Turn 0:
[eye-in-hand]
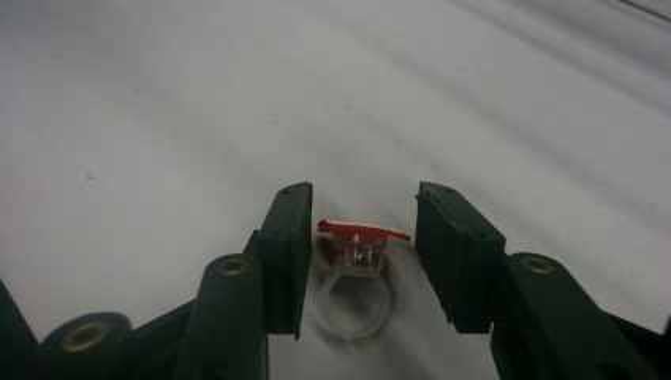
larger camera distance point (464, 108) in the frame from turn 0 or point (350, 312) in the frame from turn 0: Point (464, 108) in the frame from turn 0.
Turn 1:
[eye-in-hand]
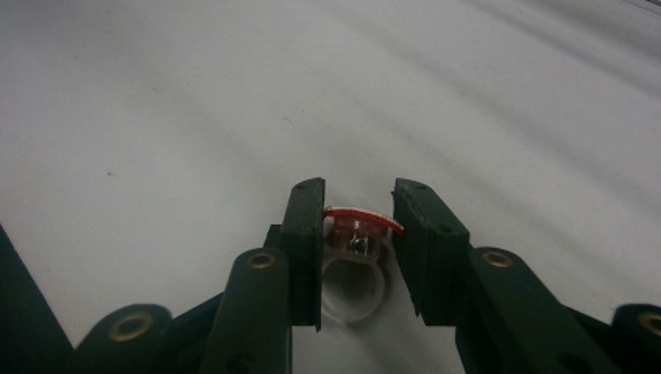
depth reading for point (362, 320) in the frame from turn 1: 98 mm.
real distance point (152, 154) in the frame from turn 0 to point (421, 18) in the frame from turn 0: 134 mm.
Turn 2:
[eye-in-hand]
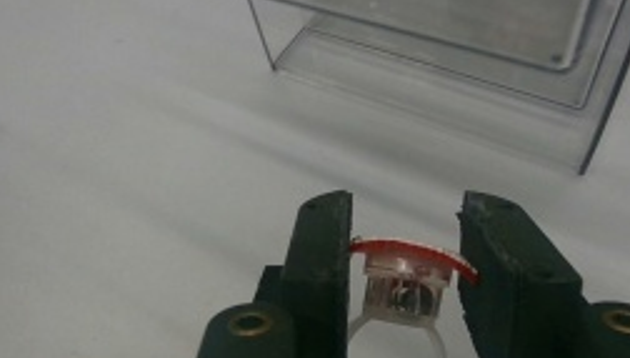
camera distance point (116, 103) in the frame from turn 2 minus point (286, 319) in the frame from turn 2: 214 mm.
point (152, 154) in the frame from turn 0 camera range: 132 mm.
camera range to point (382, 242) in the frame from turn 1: 91 mm.
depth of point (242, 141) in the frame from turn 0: 134 mm.
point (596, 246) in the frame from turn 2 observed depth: 192 mm.
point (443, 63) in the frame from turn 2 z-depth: 256 mm.
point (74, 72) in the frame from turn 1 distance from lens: 156 mm.
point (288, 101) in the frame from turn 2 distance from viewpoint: 264 mm.
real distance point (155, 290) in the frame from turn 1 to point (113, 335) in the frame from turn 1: 64 mm.
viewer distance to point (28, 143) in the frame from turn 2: 277 mm.
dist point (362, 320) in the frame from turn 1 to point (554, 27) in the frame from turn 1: 157 mm.
